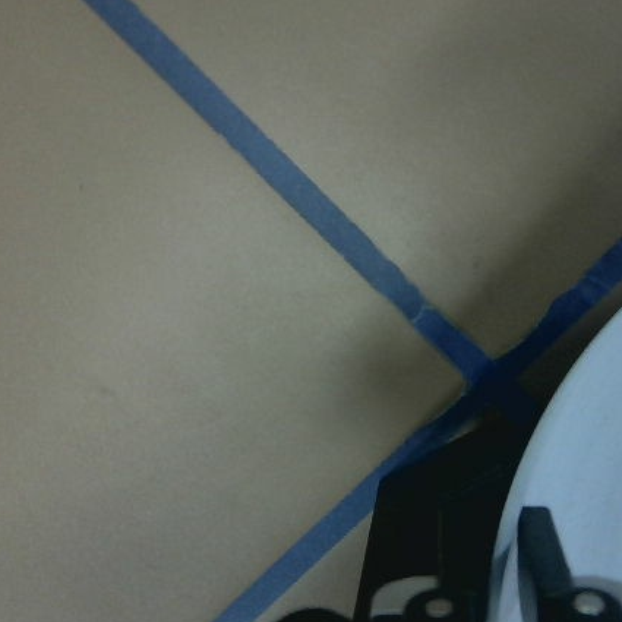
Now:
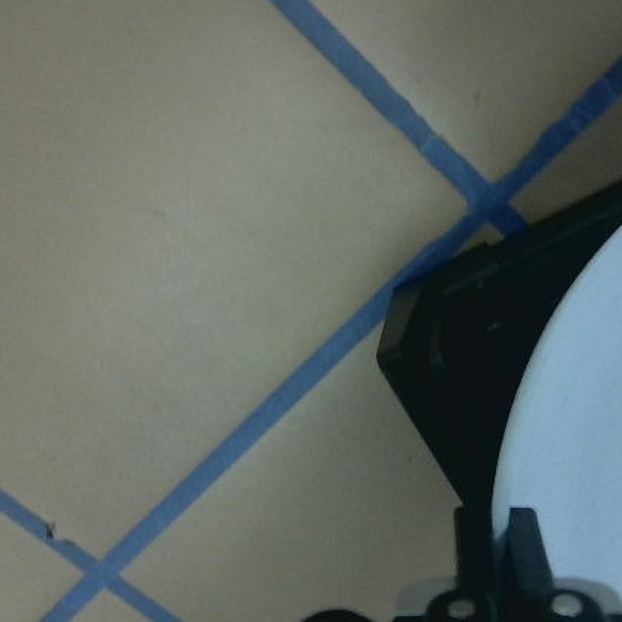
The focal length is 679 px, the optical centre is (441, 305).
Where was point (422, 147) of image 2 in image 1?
[413, 318]
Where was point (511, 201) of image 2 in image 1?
[518, 379]
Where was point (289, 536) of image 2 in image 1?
out of view
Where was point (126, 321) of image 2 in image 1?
[66, 515]
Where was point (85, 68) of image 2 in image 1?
[28, 232]
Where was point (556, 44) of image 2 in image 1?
[567, 206]
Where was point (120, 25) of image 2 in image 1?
[70, 186]
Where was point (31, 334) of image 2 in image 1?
out of view
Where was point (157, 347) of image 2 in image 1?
[101, 545]
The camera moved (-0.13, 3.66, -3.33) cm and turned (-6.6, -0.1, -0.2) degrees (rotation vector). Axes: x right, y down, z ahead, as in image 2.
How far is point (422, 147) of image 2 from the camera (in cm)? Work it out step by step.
Match in image 1: (413, 318)
Lens distortion: small
Without the rotation = (413, 318) rotated by (6.6, 0.1, 0.2) degrees = (414, 239)
Disparity in y = 239 - 147 = 92 px
Pixels from centre = 239 - 305 = -66 px
Depth = (focal length × move down - pixels from centre × move ahead) / disparity = (679 × 3.66 - (-66) × (-3.33)) / 92 = (2485.14 - 219.78) / 92 = 2265.36 / 92 = 24.6 cm
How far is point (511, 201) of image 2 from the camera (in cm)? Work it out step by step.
Match in image 1: (518, 379)
Lens distortion: small
Without the rotation = (518, 379) rotated by (6.6, 0.1, 0.2) degrees = (519, 301)
Disparity in y = 301 - 201 = 100 px
Pixels from centre = 301 - 305 = -4 px
Depth = (focal length × move down - pixels from centre × move ahead) / disparity = (679 × 3.66 - (-4) × (-3.33)) / 100 = (2485.14 - 13.32) / 100 = 2471.82 / 100 = 24.7 cm
